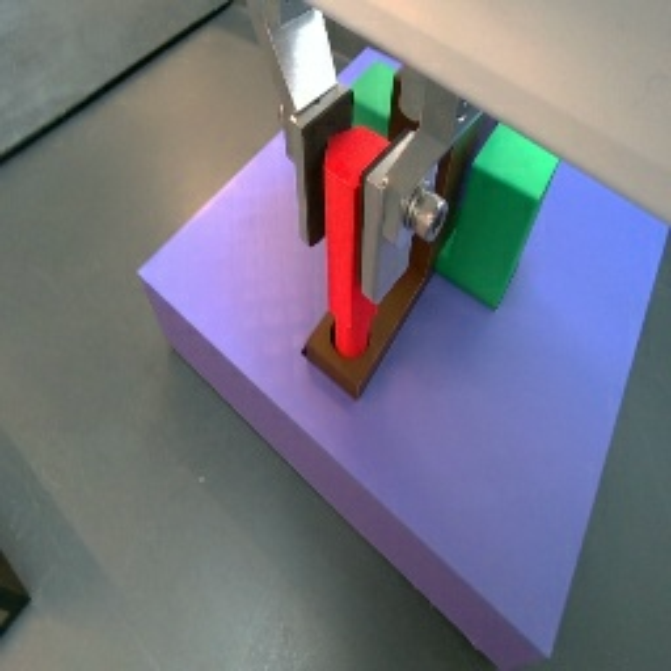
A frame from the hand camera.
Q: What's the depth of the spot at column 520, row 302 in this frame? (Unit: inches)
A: Close to 8in.
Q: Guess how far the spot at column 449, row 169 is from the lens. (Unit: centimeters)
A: It's roughly 17cm from the lens.
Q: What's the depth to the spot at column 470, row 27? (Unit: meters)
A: The camera is 0.07m from the spot at column 470, row 27.
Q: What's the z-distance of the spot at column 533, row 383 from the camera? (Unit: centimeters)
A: The spot at column 533, row 383 sits about 19cm away.
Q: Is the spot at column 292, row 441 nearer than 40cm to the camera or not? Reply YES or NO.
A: YES
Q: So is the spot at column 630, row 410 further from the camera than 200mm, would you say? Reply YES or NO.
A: YES
